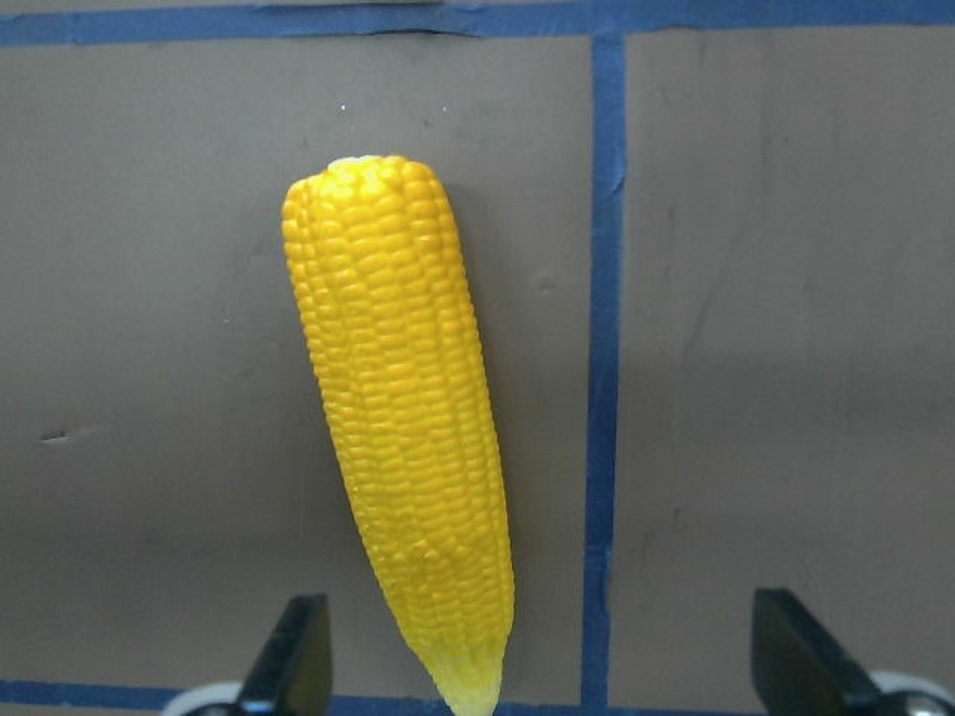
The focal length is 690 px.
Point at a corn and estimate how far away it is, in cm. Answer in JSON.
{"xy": [373, 249], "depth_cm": 18.3}
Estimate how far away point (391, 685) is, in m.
0.255
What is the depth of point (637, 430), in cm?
23.3
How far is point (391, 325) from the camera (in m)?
0.186
